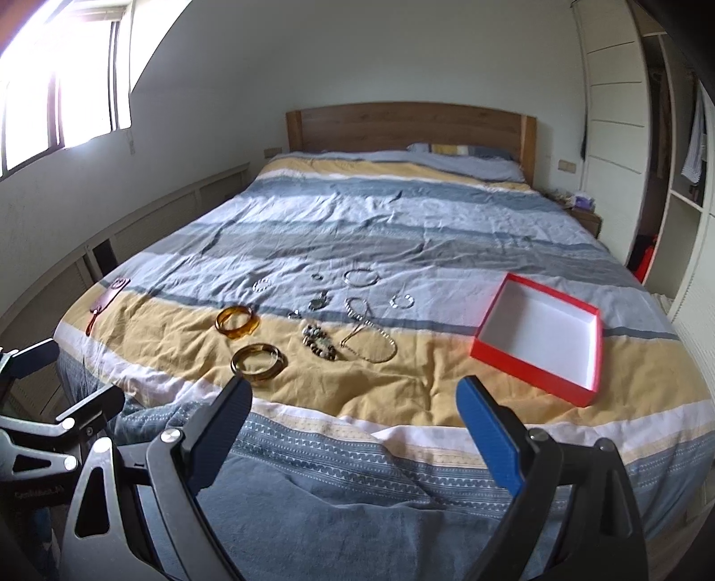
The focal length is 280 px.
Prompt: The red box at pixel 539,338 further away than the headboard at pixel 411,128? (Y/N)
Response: N

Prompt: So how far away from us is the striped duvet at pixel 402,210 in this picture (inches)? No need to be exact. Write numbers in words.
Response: Thirty-six inches

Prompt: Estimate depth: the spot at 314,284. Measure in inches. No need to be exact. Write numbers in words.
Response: Twenty-one inches

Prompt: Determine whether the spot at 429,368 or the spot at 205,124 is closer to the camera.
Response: The spot at 429,368

